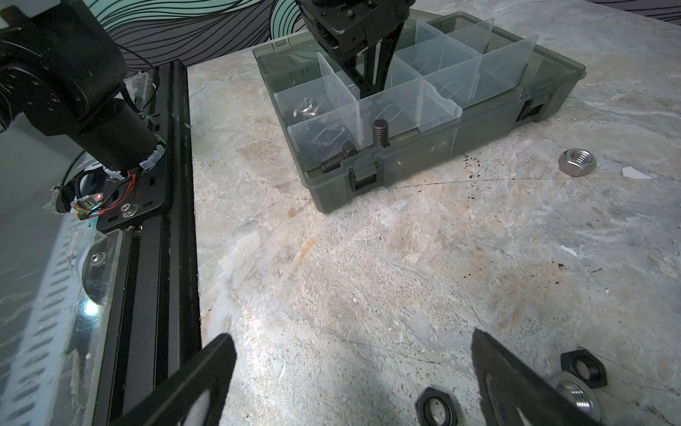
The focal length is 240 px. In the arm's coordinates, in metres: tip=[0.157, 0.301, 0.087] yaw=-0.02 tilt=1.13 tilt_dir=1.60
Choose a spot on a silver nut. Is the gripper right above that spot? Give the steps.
Silver nut: pixel (578, 160)
Going straight down, the gripper lands at: (359, 370)
Offset right in the image: about 0.210 m
Offset up in the image: about 0.150 m
Image right, in the arm's axes = (cos(yaw), sin(yaw)) = (cos(-0.02), sin(-0.02)) = (1.000, -0.020)
Image up, in the arm's axes = (-sin(yaw), cos(yaw)) = (0.020, 1.000)
Move = offset right * image right + offset up * image up = 0.210 * (1.000, -0.020) + 0.150 * (0.020, 1.000) = (0.213, 0.146) m
Target = tip + move = (0.157, 0.301) + (0.213, 0.146) = (0.370, 0.447) m
Distance to move = sqrt(0.213^2 + 0.146^2) = 0.258 m
Lined up (within 0.02 m)? 0.258 >= 0.02, so no
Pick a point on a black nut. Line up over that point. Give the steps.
Black nut: pixel (597, 380)
Going straight down, the gripper lands at: (359, 370)
Offset right in the image: about 0.138 m
Offset up in the image: about -0.008 m
Image right, in the arm's axes = (cos(yaw), sin(yaw)) = (cos(-0.02), sin(-0.02)) = (1.000, -0.020)
Image up, in the arm's axes = (-sin(yaw), cos(yaw)) = (0.020, 1.000)
Move = offset right * image right + offset up * image up = 0.138 * (1.000, -0.020) + (-0.008) * (0.020, 1.000) = (0.138, -0.011) m
Target = tip + move = (0.157, 0.301) + (0.138, -0.011) = (0.295, 0.290) m
Distance to move = sqrt(0.138^2 + (-0.011)^2) = 0.138 m
Lined up already (within 0.02 m)? 0.138 >= 0.02, so no
